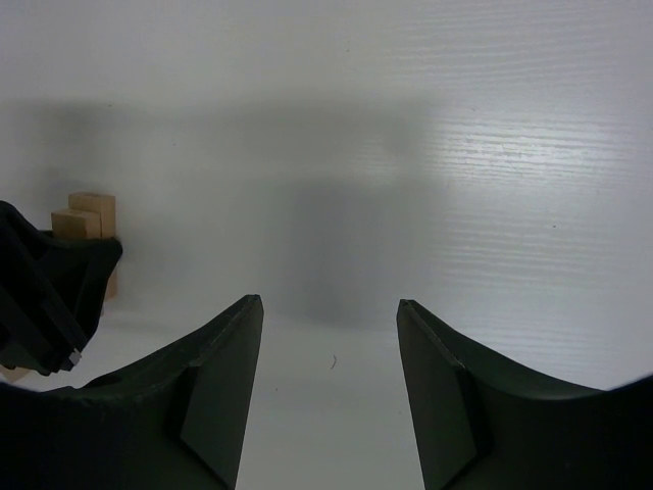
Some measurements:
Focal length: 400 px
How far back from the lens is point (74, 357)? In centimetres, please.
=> 21.7cm.
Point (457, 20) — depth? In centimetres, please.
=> 21.5cm.
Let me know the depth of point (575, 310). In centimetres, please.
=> 23.9cm.
